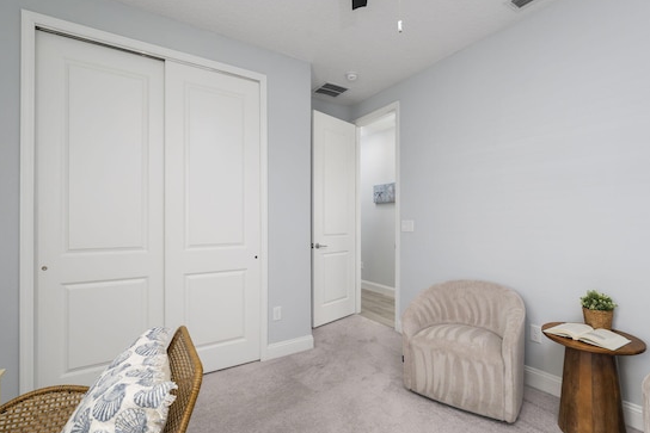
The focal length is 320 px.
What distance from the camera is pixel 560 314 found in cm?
210

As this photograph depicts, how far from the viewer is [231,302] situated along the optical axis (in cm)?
267

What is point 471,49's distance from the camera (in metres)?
2.70

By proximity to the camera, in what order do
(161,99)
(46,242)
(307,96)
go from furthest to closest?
(307,96) > (161,99) > (46,242)

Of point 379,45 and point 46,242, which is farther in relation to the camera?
point 379,45

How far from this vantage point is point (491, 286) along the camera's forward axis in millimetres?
2304

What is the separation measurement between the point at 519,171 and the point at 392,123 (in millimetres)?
2793

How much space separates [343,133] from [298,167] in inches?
44.8

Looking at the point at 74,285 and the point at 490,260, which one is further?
the point at 490,260

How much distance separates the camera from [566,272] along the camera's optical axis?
6.82 feet

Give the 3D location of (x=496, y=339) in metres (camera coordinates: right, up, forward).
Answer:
(1.11, -0.79, 2.01)

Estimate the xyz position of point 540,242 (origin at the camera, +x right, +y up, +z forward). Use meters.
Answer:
(1.54, -0.19, 2.22)

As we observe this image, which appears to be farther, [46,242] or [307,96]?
[307,96]

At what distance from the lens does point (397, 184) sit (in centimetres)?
344

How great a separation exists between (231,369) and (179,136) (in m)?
1.90

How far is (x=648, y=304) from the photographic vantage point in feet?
5.68

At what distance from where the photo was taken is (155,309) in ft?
7.84

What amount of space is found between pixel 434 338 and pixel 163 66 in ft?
9.10

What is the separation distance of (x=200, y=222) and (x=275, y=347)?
1264mm

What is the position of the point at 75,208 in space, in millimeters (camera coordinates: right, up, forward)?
(-1637, 55, 2143)

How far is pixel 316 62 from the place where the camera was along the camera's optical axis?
10.0ft

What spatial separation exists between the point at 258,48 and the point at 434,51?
155 cm

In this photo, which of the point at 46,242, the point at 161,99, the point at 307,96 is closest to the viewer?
the point at 46,242
